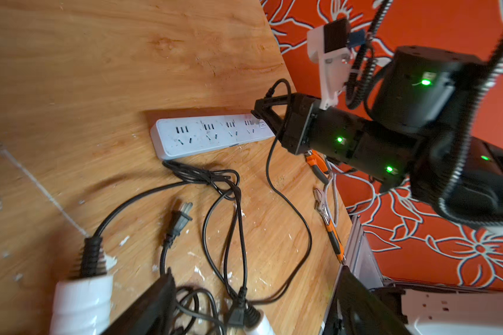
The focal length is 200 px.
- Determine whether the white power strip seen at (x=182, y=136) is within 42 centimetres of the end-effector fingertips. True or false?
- True
